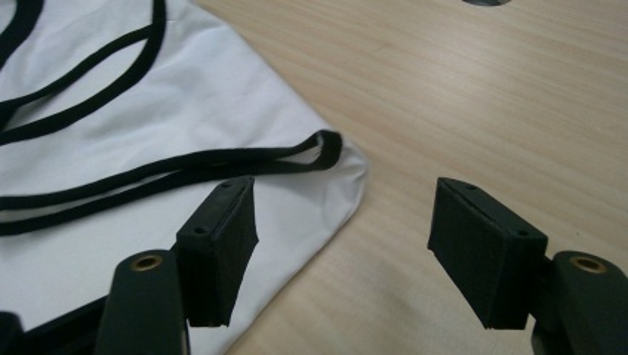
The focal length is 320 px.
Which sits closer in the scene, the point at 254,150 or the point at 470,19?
the point at 254,150

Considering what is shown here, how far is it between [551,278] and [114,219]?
17.6 centimetres

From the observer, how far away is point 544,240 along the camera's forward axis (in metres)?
0.065

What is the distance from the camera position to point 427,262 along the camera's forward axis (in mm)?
144

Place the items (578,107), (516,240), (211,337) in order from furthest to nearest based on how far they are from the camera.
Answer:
(578,107)
(211,337)
(516,240)

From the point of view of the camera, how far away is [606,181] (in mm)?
161

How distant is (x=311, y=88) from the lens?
201 millimetres

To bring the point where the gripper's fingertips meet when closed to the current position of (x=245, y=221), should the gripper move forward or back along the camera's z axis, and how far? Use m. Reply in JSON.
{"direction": "back", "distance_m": 0.025}

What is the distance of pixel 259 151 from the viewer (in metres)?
0.166

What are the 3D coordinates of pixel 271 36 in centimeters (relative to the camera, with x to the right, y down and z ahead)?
(-3.0, -10.1, 22.8)

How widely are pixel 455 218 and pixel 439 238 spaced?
0.037 feet

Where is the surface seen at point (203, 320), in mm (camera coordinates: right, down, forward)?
(-23, 31, 68)

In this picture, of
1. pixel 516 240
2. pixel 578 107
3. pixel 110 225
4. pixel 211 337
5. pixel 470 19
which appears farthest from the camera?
pixel 470 19

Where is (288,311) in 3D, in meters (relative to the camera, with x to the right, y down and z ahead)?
(-0.011, 0.057, 0.136)

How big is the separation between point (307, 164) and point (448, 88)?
0.340 feet

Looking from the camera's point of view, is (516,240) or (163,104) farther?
(163,104)

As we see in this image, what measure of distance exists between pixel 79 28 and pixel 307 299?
0.259m

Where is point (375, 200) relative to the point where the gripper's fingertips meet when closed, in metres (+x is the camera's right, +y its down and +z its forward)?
(0.022, 0.005, 0.048)

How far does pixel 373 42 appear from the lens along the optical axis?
22.1cm

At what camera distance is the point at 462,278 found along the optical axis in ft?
0.268

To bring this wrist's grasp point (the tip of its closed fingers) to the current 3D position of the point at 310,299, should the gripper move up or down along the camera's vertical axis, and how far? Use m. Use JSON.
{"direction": "down", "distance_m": 0.046}

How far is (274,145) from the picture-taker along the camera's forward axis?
180 mm

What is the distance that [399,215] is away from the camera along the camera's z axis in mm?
156

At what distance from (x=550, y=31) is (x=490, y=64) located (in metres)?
0.057

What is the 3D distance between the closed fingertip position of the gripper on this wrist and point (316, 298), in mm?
53

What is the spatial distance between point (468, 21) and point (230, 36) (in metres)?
0.171
